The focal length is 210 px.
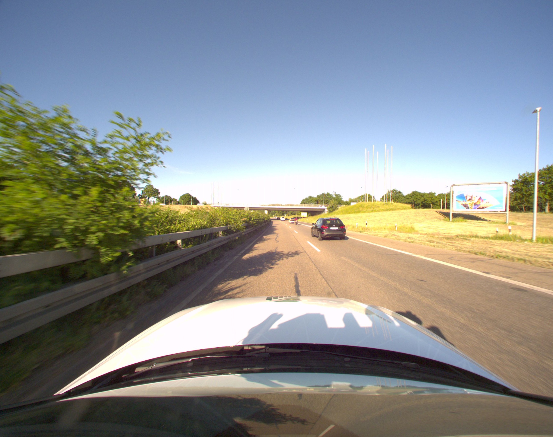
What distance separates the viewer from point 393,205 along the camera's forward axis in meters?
62.2

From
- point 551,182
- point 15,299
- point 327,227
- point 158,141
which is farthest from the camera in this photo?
point 551,182

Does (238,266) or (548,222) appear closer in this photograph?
(238,266)

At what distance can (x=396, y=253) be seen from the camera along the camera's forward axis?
8.59 meters

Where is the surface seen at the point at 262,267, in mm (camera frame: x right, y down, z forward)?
(-541, 1529, 6337)

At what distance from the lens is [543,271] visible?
557 cm

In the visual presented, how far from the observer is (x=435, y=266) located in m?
6.24

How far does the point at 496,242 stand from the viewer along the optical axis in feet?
44.6

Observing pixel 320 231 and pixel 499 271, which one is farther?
pixel 320 231

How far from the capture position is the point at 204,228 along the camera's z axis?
752 cm

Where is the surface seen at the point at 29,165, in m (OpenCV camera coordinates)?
(-2.85, -0.58, 2.36)

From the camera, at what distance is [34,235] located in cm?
228

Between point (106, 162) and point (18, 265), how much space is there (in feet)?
5.33

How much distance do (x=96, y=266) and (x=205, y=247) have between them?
3.96 m

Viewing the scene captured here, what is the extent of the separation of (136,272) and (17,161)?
6.85 ft

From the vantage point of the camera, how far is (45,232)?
99.7 inches

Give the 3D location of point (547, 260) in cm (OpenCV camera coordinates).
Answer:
(839, 135, 649)

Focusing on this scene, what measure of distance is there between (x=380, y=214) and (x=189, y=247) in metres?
53.9

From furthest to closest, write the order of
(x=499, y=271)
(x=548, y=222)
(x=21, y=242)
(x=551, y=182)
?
(x=551, y=182)
(x=548, y=222)
(x=499, y=271)
(x=21, y=242)

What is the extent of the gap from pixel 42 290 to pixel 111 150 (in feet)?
6.86

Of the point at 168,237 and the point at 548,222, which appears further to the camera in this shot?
the point at 548,222

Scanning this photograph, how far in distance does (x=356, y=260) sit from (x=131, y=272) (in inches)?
252

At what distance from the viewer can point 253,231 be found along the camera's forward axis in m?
18.7
